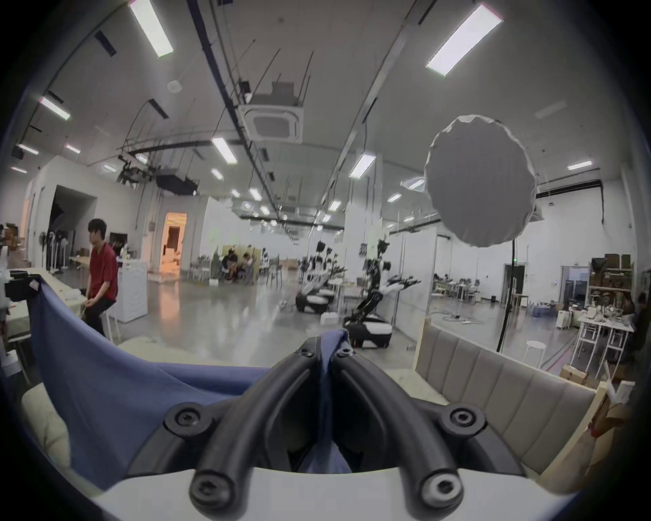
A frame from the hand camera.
> From the camera's viewpoint, is point column 444, row 220 closer in than point column 258, row 330? Write 1 for yes and 0 for no.
1
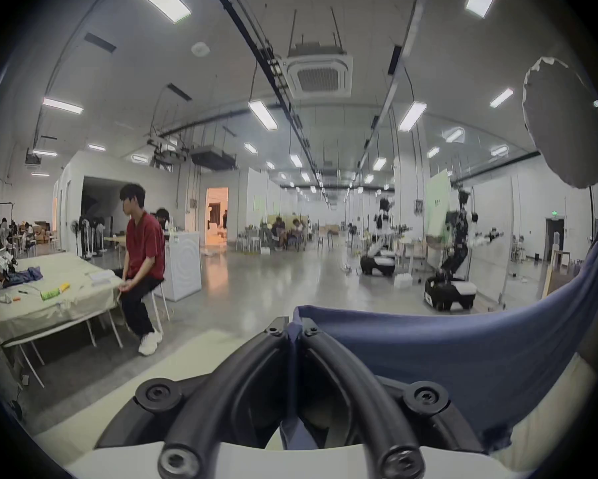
> From the camera's viewpoint, is point column 231, row 216 closer in than point column 238, row 273? Write 1 for yes and 0 for no.
0
